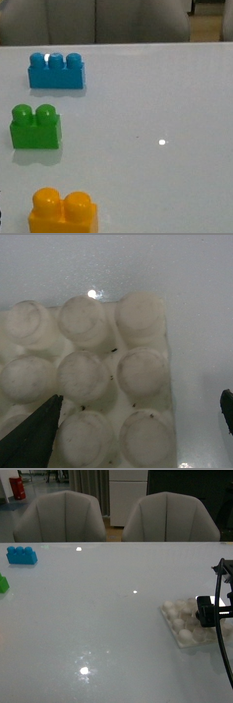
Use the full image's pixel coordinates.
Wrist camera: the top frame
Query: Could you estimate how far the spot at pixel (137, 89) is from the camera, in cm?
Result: about 69.8 cm
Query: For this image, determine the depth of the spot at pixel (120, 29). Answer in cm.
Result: about 104.2 cm
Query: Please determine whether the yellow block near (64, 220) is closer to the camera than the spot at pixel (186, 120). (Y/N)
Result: Y
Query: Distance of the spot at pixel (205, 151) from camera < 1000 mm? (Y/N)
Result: Y
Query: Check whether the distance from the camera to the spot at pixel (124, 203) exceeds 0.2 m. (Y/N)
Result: Y
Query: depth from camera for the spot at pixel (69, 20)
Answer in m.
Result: about 1.038 m
